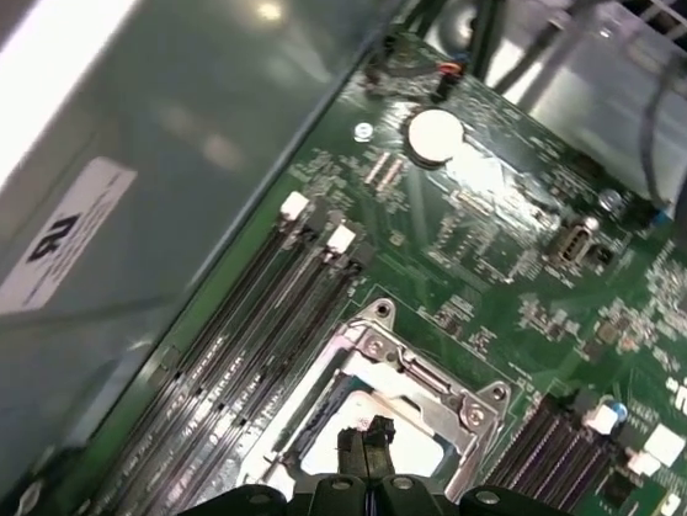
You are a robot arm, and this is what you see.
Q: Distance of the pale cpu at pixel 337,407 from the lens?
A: 18.4 centimetres.
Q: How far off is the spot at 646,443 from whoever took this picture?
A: 19.5 centimetres.
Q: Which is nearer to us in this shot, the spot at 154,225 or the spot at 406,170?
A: The spot at 154,225.
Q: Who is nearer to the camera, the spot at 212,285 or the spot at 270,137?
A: The spot at 270,137.
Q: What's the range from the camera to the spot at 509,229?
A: 19.4 centimetres.
